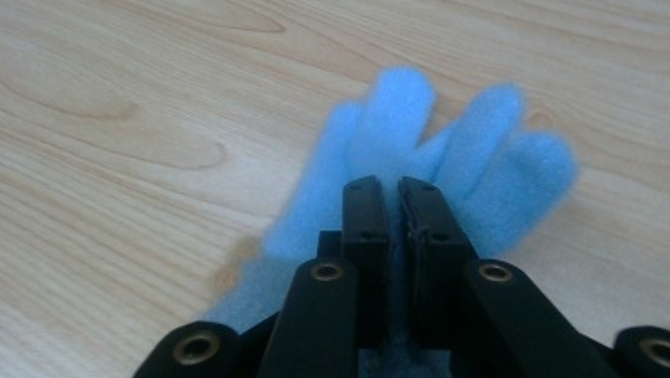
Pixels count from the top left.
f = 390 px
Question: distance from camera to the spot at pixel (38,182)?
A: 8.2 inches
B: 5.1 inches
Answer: B

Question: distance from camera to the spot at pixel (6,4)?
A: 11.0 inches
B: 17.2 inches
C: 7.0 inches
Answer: C

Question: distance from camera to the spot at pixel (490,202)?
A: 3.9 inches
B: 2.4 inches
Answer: A

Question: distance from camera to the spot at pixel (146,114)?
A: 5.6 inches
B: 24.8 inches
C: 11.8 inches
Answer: A

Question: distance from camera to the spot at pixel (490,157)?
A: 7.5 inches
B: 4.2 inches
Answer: B

